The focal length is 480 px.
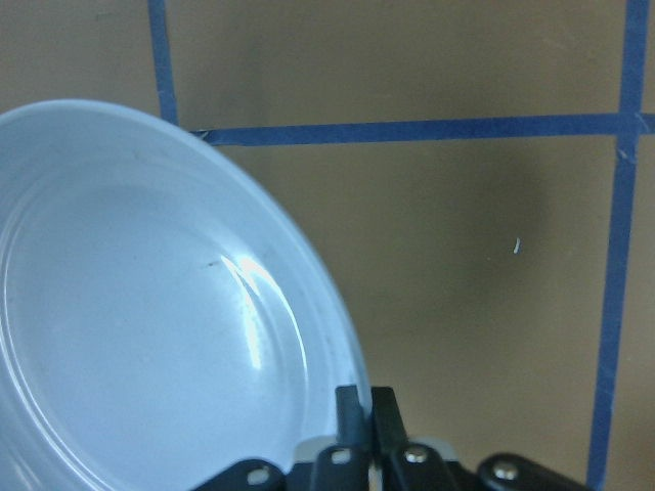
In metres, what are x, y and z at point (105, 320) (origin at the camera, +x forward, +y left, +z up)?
(0.194, 0.091, -0.031)

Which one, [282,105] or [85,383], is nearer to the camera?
[85,383]

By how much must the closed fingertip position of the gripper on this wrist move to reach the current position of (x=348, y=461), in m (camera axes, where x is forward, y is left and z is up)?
(-0.050, 0.007, 0.007)

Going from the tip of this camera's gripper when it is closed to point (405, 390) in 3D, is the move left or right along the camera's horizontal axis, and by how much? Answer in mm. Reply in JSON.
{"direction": "right", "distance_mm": 32}

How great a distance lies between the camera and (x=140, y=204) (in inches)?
7.07

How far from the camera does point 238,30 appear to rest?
25.2cm

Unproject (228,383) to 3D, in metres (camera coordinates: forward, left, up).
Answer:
(0.190, 0.040, -0.055)

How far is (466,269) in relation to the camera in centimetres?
25.6

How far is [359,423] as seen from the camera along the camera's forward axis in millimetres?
131

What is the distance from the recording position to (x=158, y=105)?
10.56 inches

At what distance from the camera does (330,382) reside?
0.567ft

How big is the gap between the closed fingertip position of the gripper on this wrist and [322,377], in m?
0.023

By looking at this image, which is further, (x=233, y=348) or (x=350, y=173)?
(x=350, y=173)

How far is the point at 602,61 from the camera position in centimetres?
22.5

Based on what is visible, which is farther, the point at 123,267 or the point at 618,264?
the point at 618,264

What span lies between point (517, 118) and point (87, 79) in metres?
0.237

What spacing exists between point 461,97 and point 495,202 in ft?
0.184

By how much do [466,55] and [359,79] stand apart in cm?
5.4

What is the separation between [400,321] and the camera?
0.880 feet

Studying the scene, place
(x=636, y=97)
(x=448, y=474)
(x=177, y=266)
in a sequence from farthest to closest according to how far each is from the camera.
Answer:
(x=636, y=97) > (x=177, y=266) > (x=448, y=474)

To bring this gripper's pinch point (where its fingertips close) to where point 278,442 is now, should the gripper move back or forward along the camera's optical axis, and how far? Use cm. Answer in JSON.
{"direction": "forward", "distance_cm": 2.4}

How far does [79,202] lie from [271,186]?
10.8cm

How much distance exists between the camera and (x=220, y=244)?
7.14 inches

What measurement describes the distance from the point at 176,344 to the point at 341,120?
0.140m

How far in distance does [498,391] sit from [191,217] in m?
0.194

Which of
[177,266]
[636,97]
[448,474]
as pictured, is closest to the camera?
[448,474]

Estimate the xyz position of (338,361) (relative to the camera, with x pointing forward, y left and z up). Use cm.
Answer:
(17.0, -0.3, -4.1)
